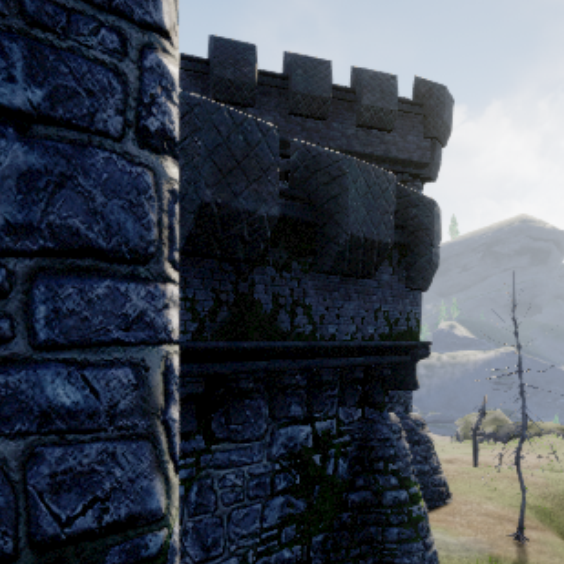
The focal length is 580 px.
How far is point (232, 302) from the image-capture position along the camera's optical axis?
9043mm

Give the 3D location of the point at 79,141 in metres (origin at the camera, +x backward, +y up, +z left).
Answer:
(-2.37, 0.48, 0.72)

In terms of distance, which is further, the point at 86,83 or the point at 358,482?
the point at 358,482

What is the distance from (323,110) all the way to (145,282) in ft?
64.2

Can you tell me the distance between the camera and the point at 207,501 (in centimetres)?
914

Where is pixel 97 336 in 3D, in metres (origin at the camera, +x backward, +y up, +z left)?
(-2.36, -0.23, 0.70)

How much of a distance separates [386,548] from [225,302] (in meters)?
6.67

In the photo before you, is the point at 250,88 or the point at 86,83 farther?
the point at 250,88

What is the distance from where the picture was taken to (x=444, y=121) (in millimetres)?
22320

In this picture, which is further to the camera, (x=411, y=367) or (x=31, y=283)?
(x=411, y=367)

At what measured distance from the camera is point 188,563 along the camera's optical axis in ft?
29.0

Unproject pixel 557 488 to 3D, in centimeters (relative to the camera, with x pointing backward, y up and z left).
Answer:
(-2271, -880, -1185)

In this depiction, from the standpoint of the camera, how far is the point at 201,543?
9025 millimetres

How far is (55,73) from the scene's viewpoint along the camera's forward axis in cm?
232

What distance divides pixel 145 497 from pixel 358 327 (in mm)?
9073

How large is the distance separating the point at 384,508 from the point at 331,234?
19.6 ft

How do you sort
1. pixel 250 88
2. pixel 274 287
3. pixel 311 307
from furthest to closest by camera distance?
pixel 250 88, pixel 311 307, pixel 274 287

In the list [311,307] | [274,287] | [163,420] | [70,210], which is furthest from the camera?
[311,307]

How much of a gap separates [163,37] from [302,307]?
7.66 m

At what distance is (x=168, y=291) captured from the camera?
264 cm

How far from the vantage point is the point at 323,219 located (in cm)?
1032

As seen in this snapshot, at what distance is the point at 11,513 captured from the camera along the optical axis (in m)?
2.09

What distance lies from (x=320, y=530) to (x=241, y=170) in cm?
709
